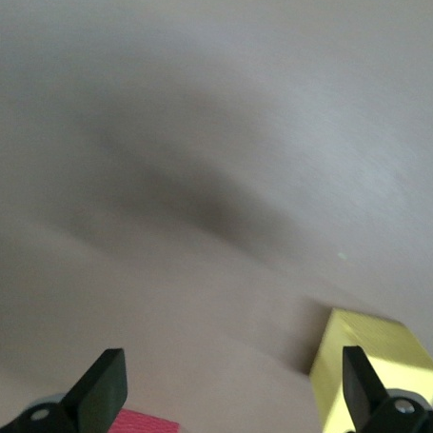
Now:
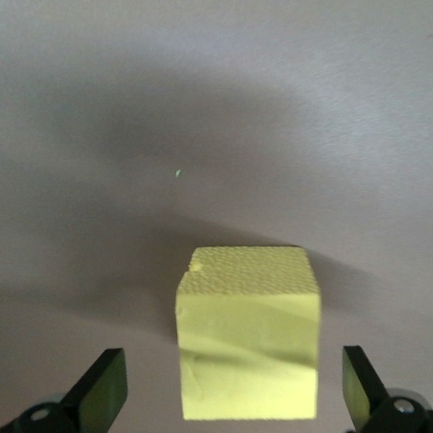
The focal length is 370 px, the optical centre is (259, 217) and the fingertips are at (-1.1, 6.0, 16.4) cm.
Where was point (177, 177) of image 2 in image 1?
[341, 258]
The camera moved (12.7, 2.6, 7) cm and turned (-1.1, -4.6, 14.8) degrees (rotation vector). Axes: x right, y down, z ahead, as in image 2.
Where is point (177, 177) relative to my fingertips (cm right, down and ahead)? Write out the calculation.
Match in image 1: (341, 258)
Lens distortion: small
Without the rotation = (341, 258) rotated by (1.1, 4.6, -14.8) degrees = (379, 225)
Parallax in x = 379 - 177 = 202 px
Pixels from centre = 379 - 259 = 120 px
Depth = (focal length × move right - pixels from centre × move ahead) / parallax = (370 × 12.7 - 120 × 7) / 202 = (4699 - 840) / 202 = 3859 / 202 = 19.1 cm
Right of the camera = (x - centre x) × depth / focal length = (177 - 259) × 19.1 / 370 = -4.2 cm
Down from the camera = (y - centre y) × depth / focal length = (177 - 217) × 19.1 / 370 = -2.1 cm
From the fingertips = (right, down, depth) - fingertips = (-4.2, -2.1, 19.1) - (-1.1, 6.0, 16.4) = (-3.1, -8.1, 2.7) cm
Is that point where the fingertips would close? no
